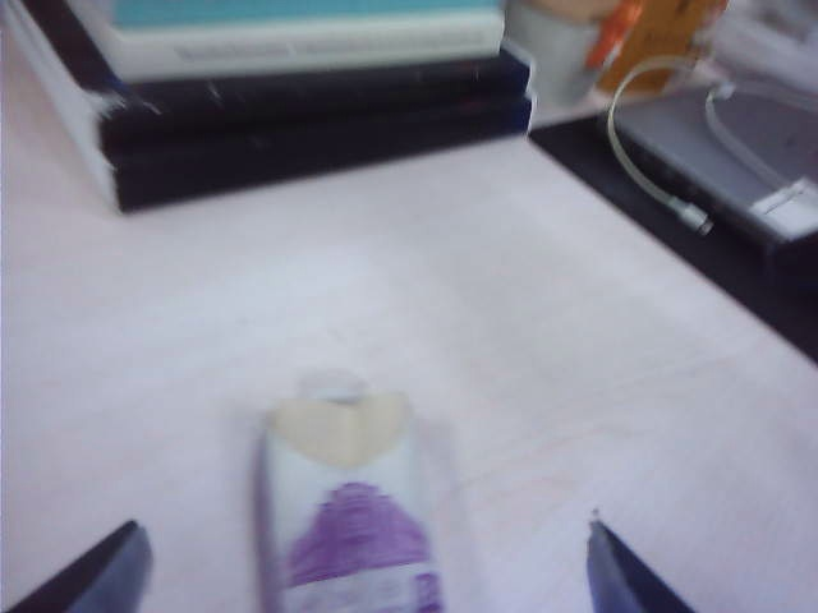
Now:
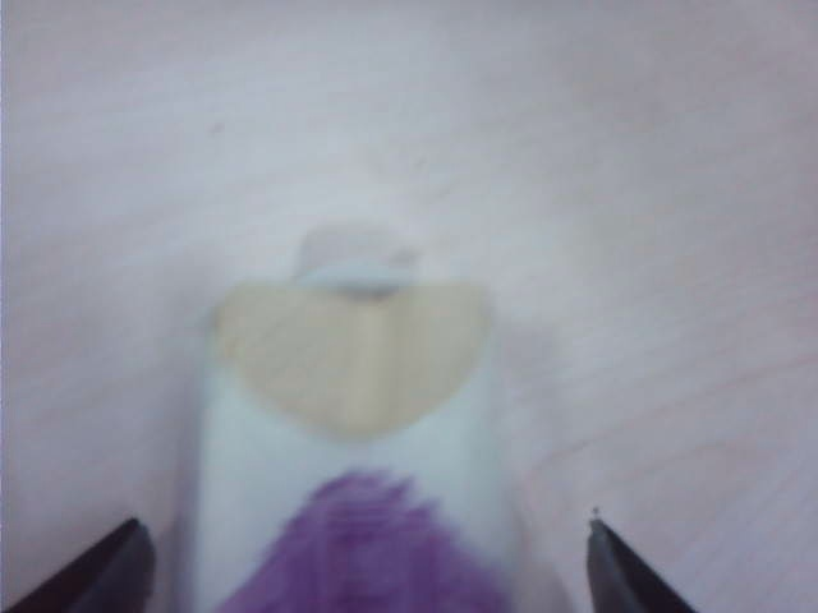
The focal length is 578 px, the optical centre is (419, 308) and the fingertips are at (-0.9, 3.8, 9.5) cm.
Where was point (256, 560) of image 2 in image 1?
[305, 523]
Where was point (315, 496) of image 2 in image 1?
[331, 493]
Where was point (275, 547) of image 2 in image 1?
[314, 517]
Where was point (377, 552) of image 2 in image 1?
[364, 516]
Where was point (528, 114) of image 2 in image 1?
[424, 305]
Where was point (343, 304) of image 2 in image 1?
[334, 406]
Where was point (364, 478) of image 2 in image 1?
[355, 483]
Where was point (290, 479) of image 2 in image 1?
[319, 486]
